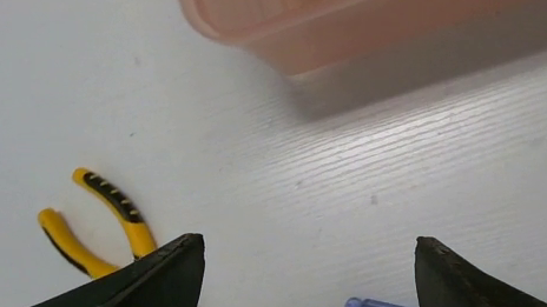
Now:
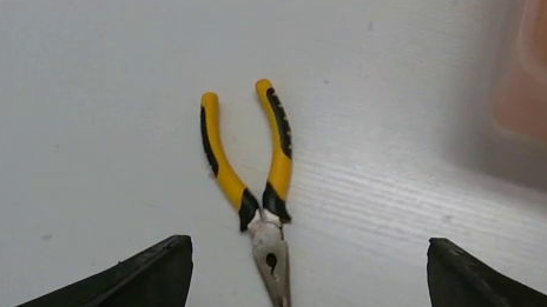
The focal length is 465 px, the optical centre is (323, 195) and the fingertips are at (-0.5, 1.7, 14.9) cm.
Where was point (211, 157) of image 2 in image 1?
[73, 261]
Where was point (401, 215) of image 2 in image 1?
[261, 207]
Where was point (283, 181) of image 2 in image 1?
[147, 245]
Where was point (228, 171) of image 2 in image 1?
[97, 264]
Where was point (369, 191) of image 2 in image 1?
[222, 204]
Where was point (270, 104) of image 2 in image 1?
[91, 186]
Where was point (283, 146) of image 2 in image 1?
[125, 215]
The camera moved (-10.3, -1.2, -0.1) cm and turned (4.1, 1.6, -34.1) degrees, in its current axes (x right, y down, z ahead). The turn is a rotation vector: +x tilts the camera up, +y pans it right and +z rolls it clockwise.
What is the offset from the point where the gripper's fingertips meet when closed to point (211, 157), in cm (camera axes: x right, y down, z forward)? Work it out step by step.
Same point in image 1: (73, 261)
Lens distortion: small
With the camera's turn undone = (73, 261) rotated by (-4.1, -1.6, 34.1) degrees = (53, 136)
Disparity in x = 53 - 211 = -158 px
Pixels from centre = 53 - 323 = -270 px
Depth = (focal length * move right - pixels from centre * move ahead) / disparity = (465 * (-10.3) - (-270) * (-0.1)) / (-158) = (-4789.5 - 27) / (-158) = -4816.5 / (-158) = 30.5 cm
Right of the camera = (x - centre x) * depth / focal length = (211 - 323) * 30.5 / 465 = -7.3 cm
Down from the camera = (y - centre y) * depth / focal length = (157 - 195) * 30.5 / 465 = -2.5 cm
Offset = (right, down, depth) - fingertips = (-7.3, -2.5, 30.5) - (-0.5, 1.7, 14.9) = (-6.8, -4.2, 15.6) cm
If I closed now, would that point be between the fingertips? no
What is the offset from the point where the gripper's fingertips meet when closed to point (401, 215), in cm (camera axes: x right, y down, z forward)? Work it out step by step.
Same point in image 1: (261, 207)
Lens distortion: small
With the camera's turn undone = (261, 207) rotated by (-4.1, -1.6, 34.1) degrees = (243, 198)
Disparity in x = 243 - 401 = -158 px
Pixels from centre = 243 - 323 = -80 px
Depth = (focal length * move right - pixels from centre * move ahead) / disparity = (465 * (-10.3) - (-80) * (-0.1)) / (-158) = (-4789.5 - 8) / (-158) = -4797.5 / (-158) = 30.4 cm
Right of the camera = (x - centre x) * depth / focal length = (401 - 323) * 30.4 / 465 = 5.1 cm
Down from the camera = (y - centre y) * depth / focal length = (215 - 195) * 30.4 / 465 = 1.3 cm
Offset = (right, down, depth) - fingertips = (5.1, 1.3, 30.4) - (-0.5, 1.7, 14.9) = (5.6, -0.4, 15.5) cm
If I closed now, would that point be between the fingertips? no
